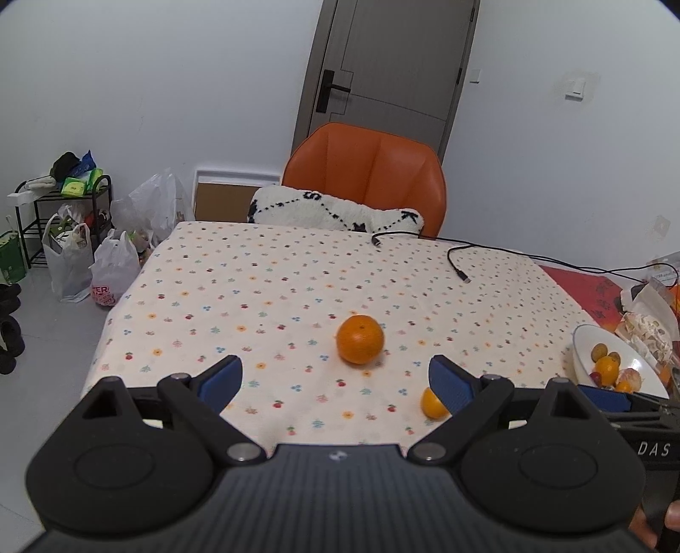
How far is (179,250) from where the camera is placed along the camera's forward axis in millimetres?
373

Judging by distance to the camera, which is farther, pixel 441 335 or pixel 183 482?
pixel 441 335

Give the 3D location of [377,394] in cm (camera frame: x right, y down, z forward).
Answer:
(3.2, 9.1, 24.9)

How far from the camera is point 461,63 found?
1.429 m

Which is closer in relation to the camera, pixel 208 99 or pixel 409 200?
pixel 409 200

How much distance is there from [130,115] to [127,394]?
5.837ft

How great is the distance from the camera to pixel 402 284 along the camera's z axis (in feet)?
1.358

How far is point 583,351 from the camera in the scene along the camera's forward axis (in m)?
0.327

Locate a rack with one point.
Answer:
[49, 198]

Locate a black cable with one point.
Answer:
(463, 276)

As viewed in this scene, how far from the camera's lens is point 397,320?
34.2 centimetres

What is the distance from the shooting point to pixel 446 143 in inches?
66.67

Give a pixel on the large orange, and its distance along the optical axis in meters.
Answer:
[360, 339], 0.257 meters

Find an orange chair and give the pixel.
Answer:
(365, 169)

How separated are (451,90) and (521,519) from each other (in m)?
1.999

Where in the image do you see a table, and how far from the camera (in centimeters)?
(238, 272), 35.9 centimeters

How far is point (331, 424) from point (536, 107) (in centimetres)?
147.7

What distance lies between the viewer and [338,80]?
139.3cm

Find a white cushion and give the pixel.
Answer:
[332, 210]

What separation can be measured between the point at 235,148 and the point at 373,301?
4.767 feet

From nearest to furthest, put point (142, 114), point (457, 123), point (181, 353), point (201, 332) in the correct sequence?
point (181, 353), point (201, 332), point (142, 114), point (457, 123)

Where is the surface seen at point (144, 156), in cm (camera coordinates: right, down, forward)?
(-103.3, -67.8, 135.7)

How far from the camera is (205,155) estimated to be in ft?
4.781
